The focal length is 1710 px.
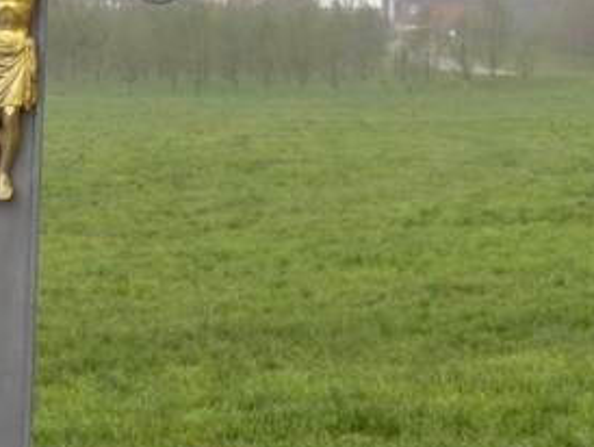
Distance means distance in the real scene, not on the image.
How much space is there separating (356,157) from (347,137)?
3.62 m

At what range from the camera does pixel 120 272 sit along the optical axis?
13.8 metres

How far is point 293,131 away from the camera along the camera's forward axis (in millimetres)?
28473

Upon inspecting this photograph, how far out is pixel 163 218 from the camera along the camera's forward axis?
17.3 meters

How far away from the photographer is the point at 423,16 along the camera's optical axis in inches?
2031

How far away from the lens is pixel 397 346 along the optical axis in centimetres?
1052

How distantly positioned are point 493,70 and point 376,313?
37.5 metres

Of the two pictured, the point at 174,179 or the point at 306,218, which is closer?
the point at 306,218

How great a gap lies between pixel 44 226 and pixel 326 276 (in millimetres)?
4558

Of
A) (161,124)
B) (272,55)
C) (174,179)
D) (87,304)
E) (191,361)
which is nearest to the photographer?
(191,361)

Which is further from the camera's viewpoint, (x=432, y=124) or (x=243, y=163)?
(x=432, y=124)

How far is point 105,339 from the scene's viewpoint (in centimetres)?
1104

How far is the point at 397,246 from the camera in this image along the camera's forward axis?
14856 millimetres

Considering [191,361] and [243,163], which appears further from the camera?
[243,163]

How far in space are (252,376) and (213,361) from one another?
57 cm

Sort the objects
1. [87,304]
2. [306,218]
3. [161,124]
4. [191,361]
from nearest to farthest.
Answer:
[191,361]
[87,304]
[306,218]
[161,124]

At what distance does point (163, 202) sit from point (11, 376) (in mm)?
12323

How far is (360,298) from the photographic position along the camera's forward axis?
12.4m

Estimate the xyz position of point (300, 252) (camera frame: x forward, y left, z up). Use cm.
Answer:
(1474, -3, -25)

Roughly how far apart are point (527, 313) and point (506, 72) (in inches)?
1641

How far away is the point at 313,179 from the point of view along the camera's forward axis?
2080 centimetres

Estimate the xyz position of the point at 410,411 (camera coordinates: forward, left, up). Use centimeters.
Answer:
(858, -57, -94)

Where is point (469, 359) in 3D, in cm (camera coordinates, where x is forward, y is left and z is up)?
(1006, -102, -80)
